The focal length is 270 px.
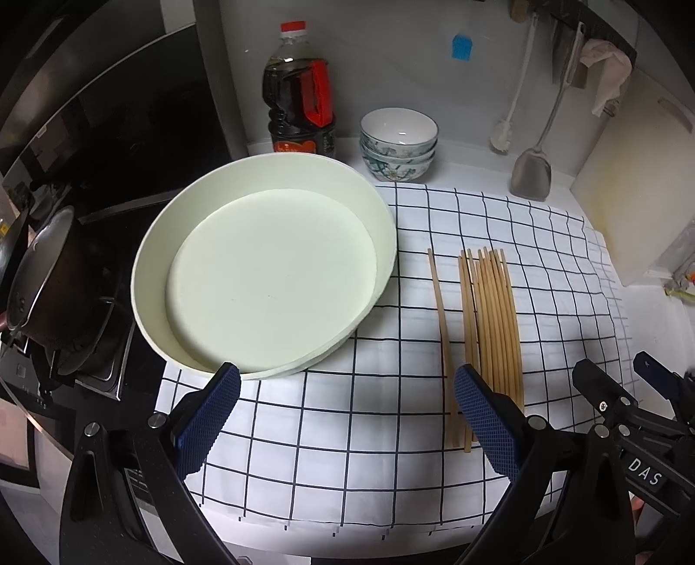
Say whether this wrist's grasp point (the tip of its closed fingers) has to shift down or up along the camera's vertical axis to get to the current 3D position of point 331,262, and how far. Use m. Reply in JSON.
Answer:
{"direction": "up", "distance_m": 0.066}

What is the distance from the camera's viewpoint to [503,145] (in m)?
0.383

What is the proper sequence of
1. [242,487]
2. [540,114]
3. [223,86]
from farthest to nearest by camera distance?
[540,114]
[223,86]
[242,487]

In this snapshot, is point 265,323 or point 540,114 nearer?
point 265,323

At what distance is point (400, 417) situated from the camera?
0.234 metres

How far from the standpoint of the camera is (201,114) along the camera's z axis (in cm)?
28.5

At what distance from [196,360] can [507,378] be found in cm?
33.2

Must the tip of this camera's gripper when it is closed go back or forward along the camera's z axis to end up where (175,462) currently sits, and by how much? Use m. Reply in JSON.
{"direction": "back", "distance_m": 0.078}

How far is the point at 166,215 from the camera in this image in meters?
0.272

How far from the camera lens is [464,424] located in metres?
0.228

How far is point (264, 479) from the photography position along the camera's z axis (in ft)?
0.649

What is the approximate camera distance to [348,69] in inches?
12.16

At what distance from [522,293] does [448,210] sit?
6.25 inches

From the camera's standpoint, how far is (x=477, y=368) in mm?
255

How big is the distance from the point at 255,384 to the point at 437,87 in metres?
0.497

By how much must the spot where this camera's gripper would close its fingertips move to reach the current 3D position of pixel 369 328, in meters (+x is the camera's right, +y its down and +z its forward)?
(0.023, 0.005, 0.151)

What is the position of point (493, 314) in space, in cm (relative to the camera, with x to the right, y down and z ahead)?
(17.5, 2.8, 28.5)

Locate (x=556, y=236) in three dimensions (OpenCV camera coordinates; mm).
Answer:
(359, -94, 349)

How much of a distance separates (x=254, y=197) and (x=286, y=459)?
1.085ft

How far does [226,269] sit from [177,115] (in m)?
0.265

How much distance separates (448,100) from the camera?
1.124 ft

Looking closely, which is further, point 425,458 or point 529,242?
point 529,242

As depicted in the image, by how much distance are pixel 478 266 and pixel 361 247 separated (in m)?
0.158

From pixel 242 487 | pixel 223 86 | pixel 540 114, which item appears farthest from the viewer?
pixel 540 114

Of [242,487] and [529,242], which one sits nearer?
[242,487]

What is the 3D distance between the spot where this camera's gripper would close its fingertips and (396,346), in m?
0.152

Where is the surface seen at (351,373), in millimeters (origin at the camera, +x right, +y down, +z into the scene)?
(3, 82, 257)
